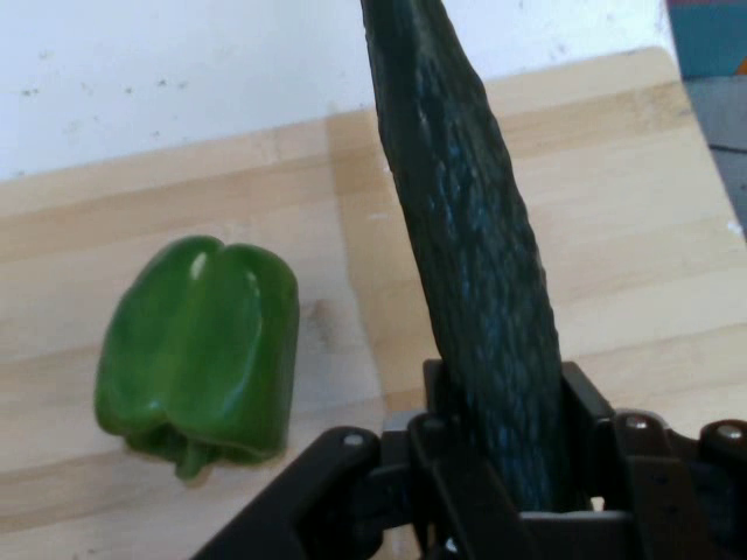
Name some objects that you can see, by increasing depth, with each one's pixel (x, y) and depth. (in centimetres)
1. green bell pepper: [196, 363]; 24.3 cm
2. wooden cutting board: [644, 259]; 31.2 cm

